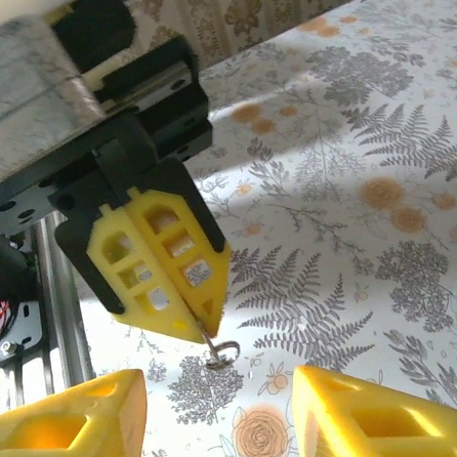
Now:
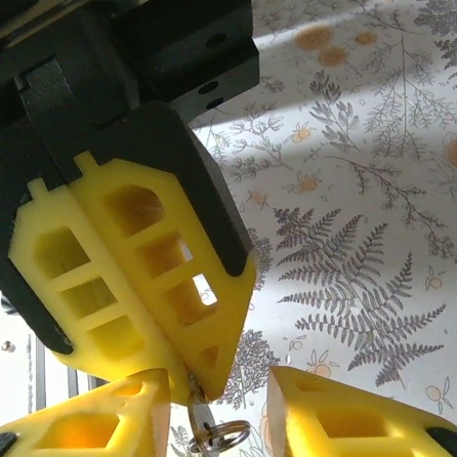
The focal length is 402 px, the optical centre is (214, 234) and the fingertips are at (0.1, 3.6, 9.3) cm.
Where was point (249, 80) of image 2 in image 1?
[206, 144]
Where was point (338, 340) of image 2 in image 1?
[291, 352]
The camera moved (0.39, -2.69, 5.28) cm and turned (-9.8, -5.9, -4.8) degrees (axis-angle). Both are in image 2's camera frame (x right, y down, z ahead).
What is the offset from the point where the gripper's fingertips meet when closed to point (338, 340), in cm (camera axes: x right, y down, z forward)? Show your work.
Same point in image 1: (291, 352)
Lens distortion: small
With the camera's turn undone = (291, 352) rotated by (9.8, 5.9, 4.8) degrees = (324, 290)
Parallax in y = 290 - 340 = -50 px
Pixels from centre = 290 - 234 = 56 px
Depth = (focal length · move down - pixels from centre · move ahead) / parallax = (402 · (-2.69) - 56 · 5.28) / (-50) = (-1081.38 - 295.68) / (-50) = -1377.06 / (-50) = 27.5 cm
Right of the camera = (x - centre x) · depth / focal length = (338 - 214) · 27.5 / 402 = 8.5 cm
Down from the camera = (y - centre y) · depth / focal length = (340 - 234) · 27.5 / 402 = 7.3 cm
From the fingertips = (right, down, depth) - fingertips = (8.5, 7.3, 27.5) - (0.1, 3.6, 9.3) = (8.4, 3.7, 18.2) cm
Between the fingers? no
